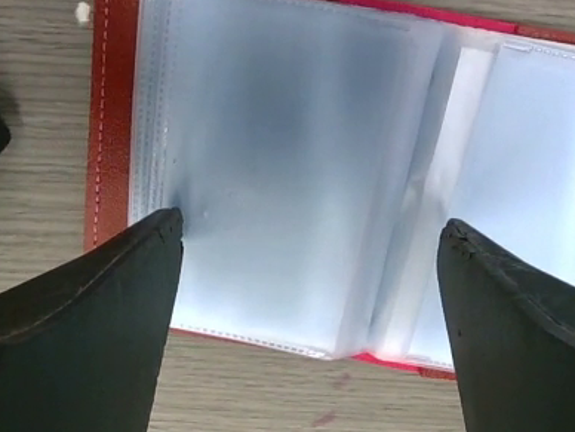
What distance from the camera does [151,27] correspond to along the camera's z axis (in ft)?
0.455

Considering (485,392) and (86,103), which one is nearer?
(485,392)

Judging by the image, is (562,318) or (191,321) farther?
(191,321)

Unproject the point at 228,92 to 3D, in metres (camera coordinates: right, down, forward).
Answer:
(-0.014, -0.030, 0.142)

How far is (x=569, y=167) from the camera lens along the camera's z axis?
143mm

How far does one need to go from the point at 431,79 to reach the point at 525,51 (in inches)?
0.93

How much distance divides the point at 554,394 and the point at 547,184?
0.265 feet

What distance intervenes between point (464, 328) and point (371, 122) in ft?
0.174

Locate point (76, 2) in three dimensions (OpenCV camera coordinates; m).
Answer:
(-0.053, -0.053, 0.143)

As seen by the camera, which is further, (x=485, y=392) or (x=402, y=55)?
(x=402, y=55)

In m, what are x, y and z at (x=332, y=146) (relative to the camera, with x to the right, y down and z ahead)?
(0.011, -0.018, 0.145)

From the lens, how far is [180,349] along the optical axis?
18.2cm

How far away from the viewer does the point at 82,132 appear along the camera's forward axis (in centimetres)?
15.6

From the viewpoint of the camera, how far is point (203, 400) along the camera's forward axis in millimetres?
189

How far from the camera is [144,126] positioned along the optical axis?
5.87 inches

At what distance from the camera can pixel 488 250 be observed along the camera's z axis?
4.68 inches

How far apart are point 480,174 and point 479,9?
1.63 inches

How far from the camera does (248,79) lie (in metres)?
0.140

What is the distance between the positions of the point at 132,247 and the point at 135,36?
5.5 cm

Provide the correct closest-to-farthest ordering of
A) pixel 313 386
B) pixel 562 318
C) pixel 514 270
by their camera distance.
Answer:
pixel 562 318, pixel 514 270, pixel 313 386

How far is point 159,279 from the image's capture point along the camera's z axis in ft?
0.439

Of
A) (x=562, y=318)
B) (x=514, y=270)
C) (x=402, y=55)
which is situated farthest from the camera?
(x=402, y=55)

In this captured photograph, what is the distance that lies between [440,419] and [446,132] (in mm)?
96
